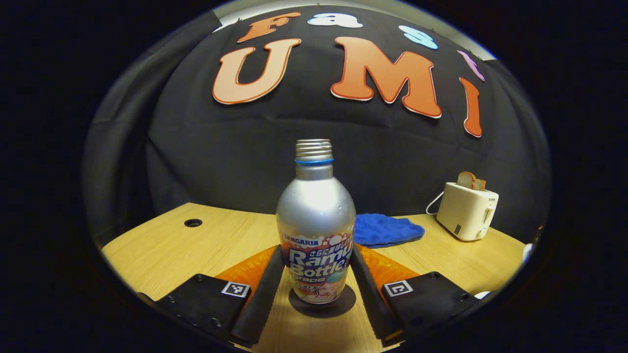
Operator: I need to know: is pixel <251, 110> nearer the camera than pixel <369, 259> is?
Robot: no
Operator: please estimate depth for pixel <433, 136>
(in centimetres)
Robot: 37.9 cm
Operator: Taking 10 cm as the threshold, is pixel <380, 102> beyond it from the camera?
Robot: yes
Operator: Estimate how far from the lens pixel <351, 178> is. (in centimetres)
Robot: 41.1 cm
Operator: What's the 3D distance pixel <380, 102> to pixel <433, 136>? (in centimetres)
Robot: 22.5 cm
